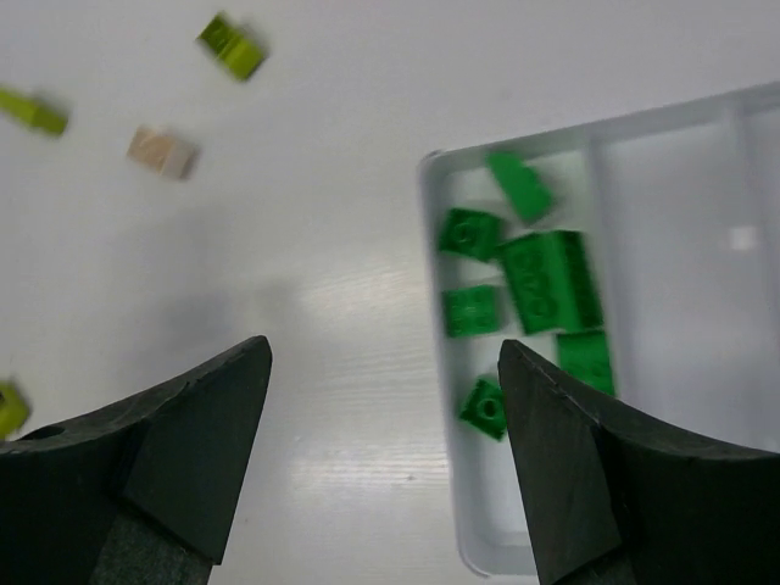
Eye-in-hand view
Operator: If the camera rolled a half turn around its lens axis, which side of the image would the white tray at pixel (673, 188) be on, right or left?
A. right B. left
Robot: B
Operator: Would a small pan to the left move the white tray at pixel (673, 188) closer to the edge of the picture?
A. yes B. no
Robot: A
